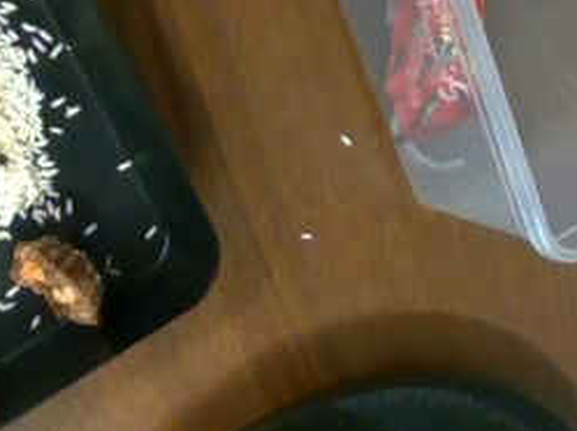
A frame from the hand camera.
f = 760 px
<question>Is the horizontal gap from the brown chunk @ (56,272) to the left edge bigger than half the image width?</question>
<answer>No.</answer>
<question>In a list sorted by increasing x-coordinate, would an object exactly at the image centre come after or before the brown chunk?</question>
<answer>After.</answer>
